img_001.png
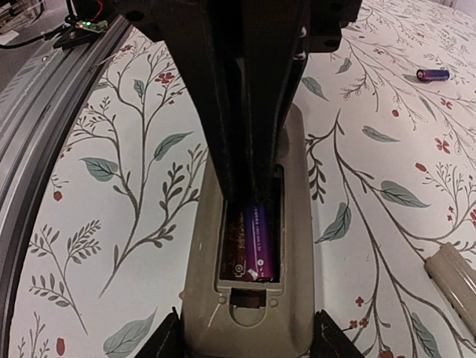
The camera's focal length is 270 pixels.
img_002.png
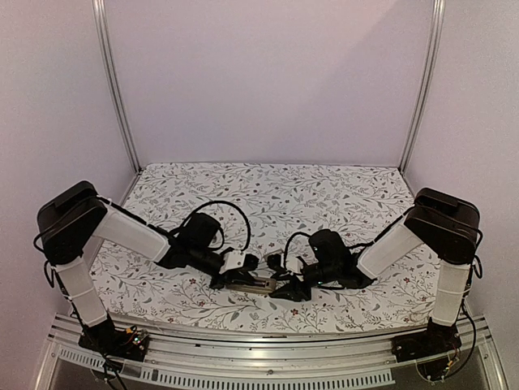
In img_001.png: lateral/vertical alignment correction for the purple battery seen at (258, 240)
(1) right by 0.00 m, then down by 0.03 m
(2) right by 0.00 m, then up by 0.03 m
(2)
